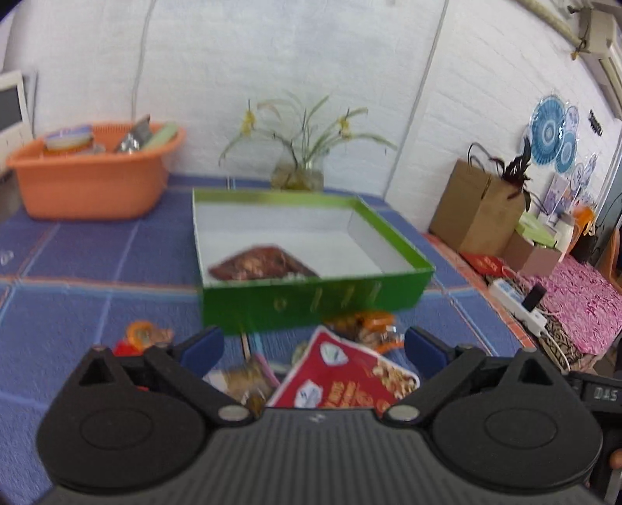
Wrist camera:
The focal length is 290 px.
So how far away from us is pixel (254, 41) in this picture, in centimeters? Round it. Depth: 46 centimeters.
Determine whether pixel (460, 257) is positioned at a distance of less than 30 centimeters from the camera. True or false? false
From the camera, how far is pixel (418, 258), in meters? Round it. About 0.37 meters.
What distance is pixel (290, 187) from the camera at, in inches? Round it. Pixel (290, 187) sits about 22 inches away.
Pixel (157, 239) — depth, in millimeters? Around 366 millimeters.
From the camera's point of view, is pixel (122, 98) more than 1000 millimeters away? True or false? false
